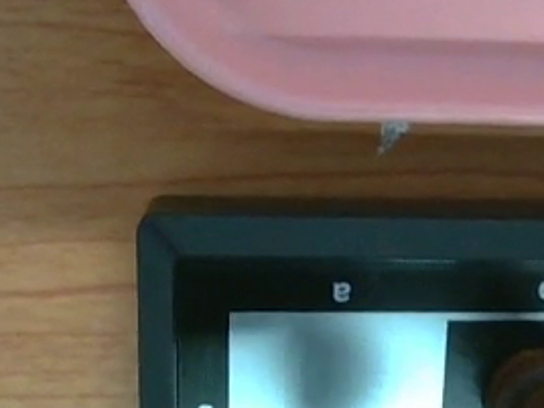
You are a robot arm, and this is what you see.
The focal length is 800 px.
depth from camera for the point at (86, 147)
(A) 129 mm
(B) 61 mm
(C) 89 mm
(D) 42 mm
A
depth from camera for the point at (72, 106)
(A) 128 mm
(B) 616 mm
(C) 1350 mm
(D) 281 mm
A
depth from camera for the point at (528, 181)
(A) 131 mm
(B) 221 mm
A
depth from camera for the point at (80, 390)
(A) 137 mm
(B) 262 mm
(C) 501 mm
A
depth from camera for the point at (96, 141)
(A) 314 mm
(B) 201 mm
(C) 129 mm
C
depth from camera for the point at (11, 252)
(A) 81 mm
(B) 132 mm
B
